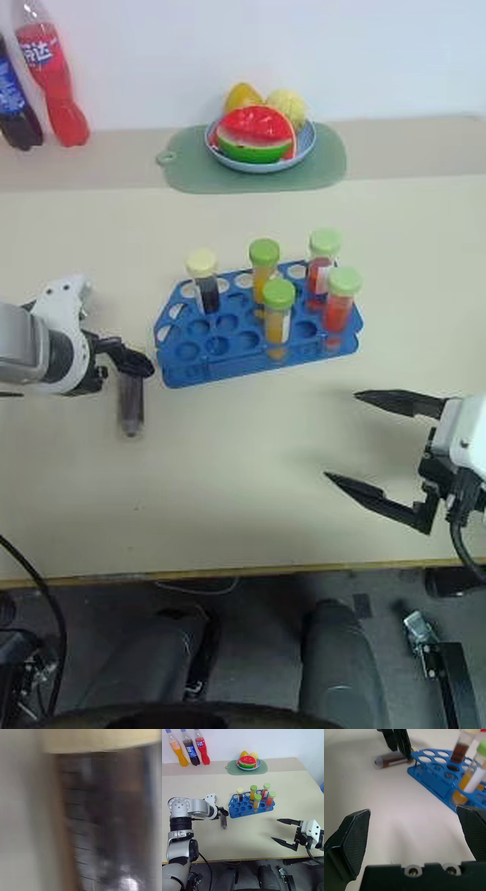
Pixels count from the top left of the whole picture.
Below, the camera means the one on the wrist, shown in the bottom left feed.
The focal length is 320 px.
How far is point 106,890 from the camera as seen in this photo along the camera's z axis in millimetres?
101

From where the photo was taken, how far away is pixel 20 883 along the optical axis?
0.112m

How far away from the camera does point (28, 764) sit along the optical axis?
10.3 cm

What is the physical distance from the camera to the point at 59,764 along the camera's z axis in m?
0.093

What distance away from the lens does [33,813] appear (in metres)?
0.108

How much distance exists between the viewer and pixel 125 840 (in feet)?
0.316

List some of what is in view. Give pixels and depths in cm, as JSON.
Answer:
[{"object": "tube", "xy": [109, 860], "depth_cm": 9.7}]

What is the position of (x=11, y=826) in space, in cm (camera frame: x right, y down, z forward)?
(-2.3, 0.5, 10.6)

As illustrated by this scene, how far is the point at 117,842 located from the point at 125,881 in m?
0.013

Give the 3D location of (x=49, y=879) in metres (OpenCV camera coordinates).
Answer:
(-0.011, 0.025, 0.117)

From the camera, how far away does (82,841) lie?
0.097 metres

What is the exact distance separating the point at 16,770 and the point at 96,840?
34mm

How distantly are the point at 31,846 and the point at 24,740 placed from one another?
36mm

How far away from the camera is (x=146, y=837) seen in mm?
101
